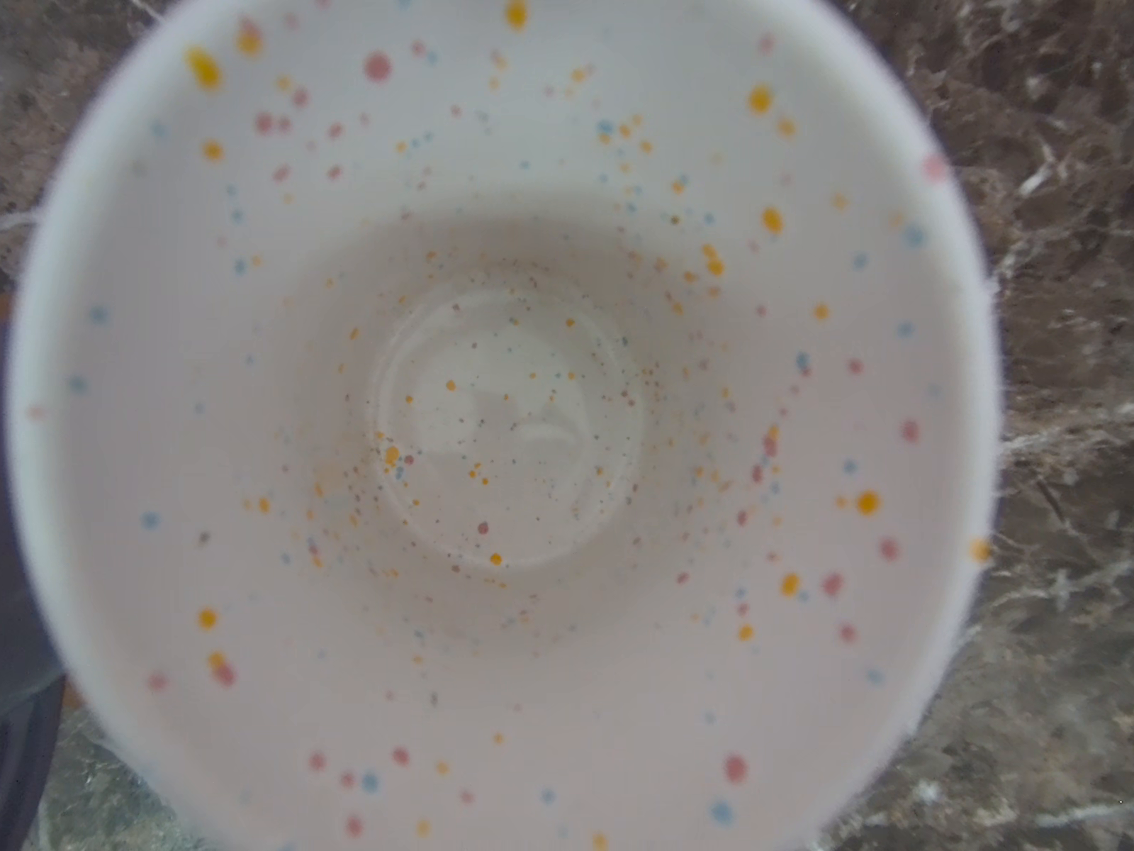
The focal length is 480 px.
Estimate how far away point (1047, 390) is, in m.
0.152
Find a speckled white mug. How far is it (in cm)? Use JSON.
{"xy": [507, 388], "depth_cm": 12.6}
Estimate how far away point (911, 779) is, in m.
0.160
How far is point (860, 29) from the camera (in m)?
0.142
